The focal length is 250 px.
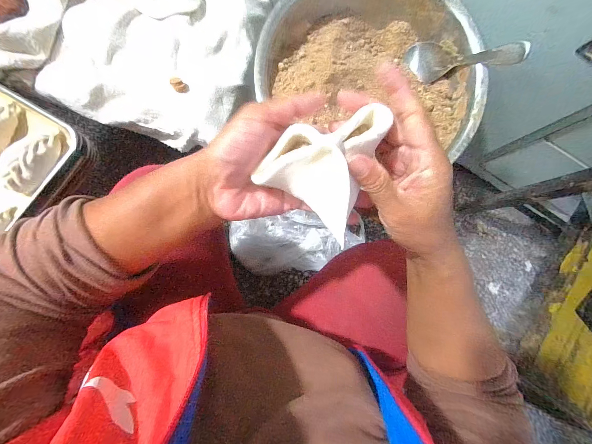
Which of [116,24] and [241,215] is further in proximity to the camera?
[116,24]

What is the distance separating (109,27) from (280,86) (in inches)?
13.46

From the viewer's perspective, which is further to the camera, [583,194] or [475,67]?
[583,194]

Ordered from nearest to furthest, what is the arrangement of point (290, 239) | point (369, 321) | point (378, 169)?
1. point (378, 169)
2. point (369, 321)
3. point (290, 239)

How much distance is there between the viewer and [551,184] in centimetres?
54.6

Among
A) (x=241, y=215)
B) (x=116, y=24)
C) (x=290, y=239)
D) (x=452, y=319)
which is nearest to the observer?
(x=241, y=215)

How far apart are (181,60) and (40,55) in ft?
0.77

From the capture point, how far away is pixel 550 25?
0.41 metres

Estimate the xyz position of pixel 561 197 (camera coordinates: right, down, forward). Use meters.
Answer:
(0.544, -0.051, 0.517)

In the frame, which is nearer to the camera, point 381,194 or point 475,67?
point 381,194

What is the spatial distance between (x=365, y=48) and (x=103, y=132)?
533 mm

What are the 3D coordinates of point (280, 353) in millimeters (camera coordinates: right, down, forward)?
(-15, 127, 244)

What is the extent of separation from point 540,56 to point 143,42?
72.1 centimetres

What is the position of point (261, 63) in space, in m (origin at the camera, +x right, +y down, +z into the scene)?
(-0.055, -0.249, 0.396)

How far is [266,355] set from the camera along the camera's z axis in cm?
24.0

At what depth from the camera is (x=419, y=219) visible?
19.4cm

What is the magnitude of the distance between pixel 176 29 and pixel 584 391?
0.87 meters

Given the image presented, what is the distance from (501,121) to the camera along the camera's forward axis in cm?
59.2

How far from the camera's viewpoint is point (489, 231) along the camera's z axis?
0.81m

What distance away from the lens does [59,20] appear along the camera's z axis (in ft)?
1.49

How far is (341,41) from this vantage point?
1.460 ft

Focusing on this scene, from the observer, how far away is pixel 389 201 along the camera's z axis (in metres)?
0.19

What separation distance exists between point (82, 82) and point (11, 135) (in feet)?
0.48
